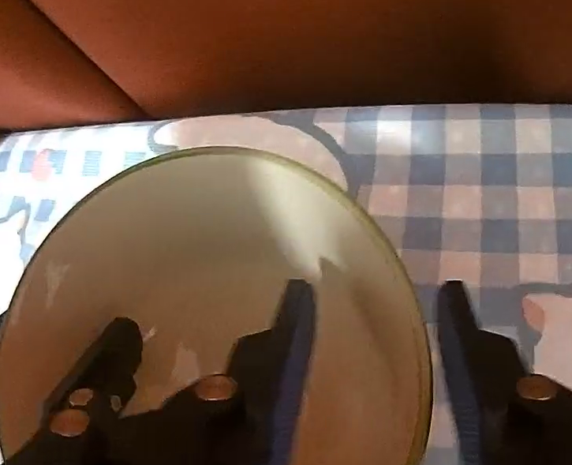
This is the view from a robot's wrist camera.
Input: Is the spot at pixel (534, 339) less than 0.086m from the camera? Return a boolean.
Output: false
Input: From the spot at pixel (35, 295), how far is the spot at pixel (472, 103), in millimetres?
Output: Close to 190mm.
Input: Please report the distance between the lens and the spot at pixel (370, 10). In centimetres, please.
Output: Approximately 16.1cm.
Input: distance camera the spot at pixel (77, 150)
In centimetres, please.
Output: 26.0cm or so.
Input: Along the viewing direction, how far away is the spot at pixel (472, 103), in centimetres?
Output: About 19.8cm.
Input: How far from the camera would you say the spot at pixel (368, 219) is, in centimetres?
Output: Somewhere near 11.0cm.
